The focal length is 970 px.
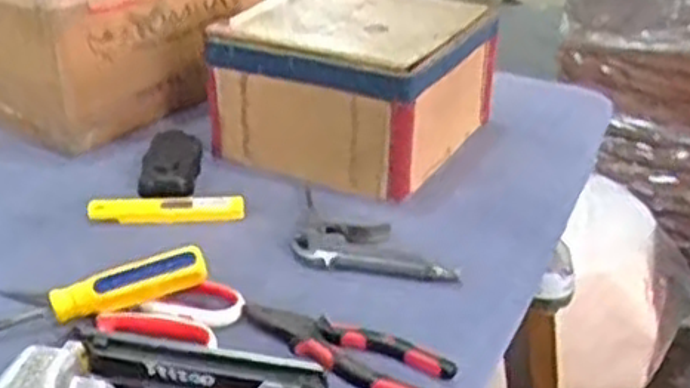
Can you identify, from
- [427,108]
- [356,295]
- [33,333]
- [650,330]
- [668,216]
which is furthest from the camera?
[668,216]

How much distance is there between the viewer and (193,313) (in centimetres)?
70.0

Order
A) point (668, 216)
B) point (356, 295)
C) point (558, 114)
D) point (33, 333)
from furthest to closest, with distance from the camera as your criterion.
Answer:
1. point (668, 216)
2. point (558, 114)
3. point (356, 295)
4. point (33, 333)

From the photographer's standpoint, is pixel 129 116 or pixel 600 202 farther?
pixel 600 202

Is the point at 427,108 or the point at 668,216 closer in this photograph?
the point at 427,108

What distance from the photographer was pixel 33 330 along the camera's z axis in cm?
67.4

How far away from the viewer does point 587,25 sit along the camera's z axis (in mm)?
2070

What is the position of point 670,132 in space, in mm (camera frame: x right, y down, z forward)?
(621, -117, 1893)

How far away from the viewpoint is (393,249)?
2.620ft

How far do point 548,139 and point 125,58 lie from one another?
449 millimetres

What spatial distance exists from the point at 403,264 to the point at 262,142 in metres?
0.224

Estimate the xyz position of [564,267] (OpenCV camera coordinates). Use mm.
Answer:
(241, 80, 1077)

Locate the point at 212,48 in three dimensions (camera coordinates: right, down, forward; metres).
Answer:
(-0.125, -0.137, 0.917)

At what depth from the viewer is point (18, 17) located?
915mm

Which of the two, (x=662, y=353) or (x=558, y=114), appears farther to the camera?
(x=662, y=353)

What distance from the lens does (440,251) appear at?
0.802 m

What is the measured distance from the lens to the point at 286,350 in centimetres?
67.6

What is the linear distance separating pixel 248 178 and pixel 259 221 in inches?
2.58

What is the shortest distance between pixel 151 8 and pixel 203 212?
0.256m

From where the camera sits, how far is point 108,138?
0.976 m

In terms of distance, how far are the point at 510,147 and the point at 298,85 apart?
23.8cm

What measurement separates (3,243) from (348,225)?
294 millimetres

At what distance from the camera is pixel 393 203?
858 millimetres
